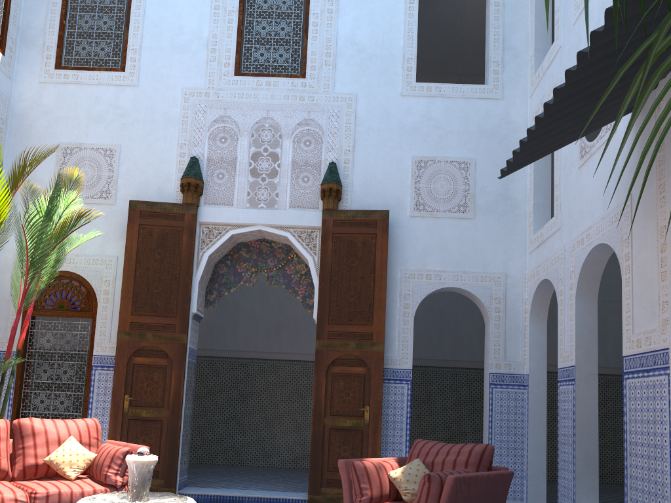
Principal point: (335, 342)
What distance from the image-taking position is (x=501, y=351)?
4840mm

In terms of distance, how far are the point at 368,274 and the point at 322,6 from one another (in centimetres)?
255

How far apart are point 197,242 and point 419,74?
14.3 ft

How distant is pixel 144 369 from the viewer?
4.78 m

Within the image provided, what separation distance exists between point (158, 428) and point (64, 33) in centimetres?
373

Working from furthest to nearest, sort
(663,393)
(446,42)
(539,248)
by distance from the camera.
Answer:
(446,42) > (539,248) > (663,393)

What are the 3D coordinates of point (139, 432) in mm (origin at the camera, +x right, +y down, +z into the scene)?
(-1614, 744, 4720)

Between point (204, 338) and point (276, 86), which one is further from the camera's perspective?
point (204, 338)

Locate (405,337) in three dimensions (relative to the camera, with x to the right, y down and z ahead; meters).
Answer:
(0.60, -0.04, 4.87)

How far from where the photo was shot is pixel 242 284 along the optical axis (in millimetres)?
7280

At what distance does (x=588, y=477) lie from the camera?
3.71 m

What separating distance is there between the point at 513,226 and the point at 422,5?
10.0ft

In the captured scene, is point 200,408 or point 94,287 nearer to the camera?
point 94,287

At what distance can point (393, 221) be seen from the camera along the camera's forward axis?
16.4ft

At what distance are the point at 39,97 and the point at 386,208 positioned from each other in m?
3.28

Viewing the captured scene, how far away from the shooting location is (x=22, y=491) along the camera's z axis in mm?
3152

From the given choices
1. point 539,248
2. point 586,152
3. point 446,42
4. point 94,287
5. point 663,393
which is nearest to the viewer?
point 663,393

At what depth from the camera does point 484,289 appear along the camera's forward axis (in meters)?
4.90

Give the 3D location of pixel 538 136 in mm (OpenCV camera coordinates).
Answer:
(977, -988, 2756)

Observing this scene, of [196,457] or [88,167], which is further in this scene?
[196,457]

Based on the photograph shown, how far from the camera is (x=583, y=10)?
12.9 feet

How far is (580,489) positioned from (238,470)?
12.8ft

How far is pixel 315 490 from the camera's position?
465 centimetres
